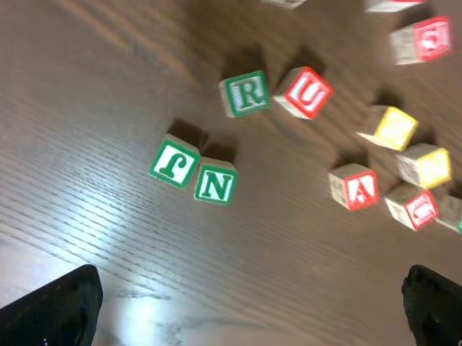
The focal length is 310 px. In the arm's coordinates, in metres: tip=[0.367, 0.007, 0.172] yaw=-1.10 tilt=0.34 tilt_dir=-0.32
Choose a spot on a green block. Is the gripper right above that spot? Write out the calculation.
Green block: at (177, 159)
Going straight down, the gripper lands at: (200, 174)
Gap right in the image ~ -0.016 m
Gap up in the image ~ 0.013 m
Image right, in the arm's axes = (cos(yaw), sin(yaw)) = (cos(-1.10), sin(-1.10)) = (0.454, -0.891)
Image up, in the arm's axes = (-sin(yaw), cos(yaw)) = (0.891, 0.454)
Move = gap right * image right + gap up * image up = -0.016 * (0.454, -0.891) + 0.013 * (0.891, 0.454) = (0.004, 0.020) m
New position = tip + move = (0.367, 0.007) + (0.004, 0.020) = (0.371, 0.027) m
Length of the move = sqrt(0.004**2 + 0.020**2) = 0.02040 m
Lined up (within 0.02 m)? 0.02040 >= 0.02, so no
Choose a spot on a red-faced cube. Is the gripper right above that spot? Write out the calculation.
Red-faced cube: at (353, 179)
Going straight down, the gripper lands at: (200, 174)
Gap right in the image ~ 0.131 m
Gap up in the image ~ -0.008 m
Image right, in the arm's axes = (cos(yaw), sin(yaw)) = (cos(-1.10), sin(-1.10)) = (0.454, -0.891)
Image up, in the arm's axes = (-sin(yaw), cos(yaw)) = (0.891, 0.454)
Move = gap right * image right + gap up * image up = 0.131 * (0.454, -0.891) + (-0.008) * (0.891, 0.454) = (0.052, -0.120) m
New position = tip + move = (0.367, 0.007) + (0.052, -0.120) = (0.419, -0.113) m
Length of the move = sqrt(0.052**2 + (-0.120)**2) = 0.131 m
Lined up (within 0.02 m)? 0.131 >= 0.02, so no
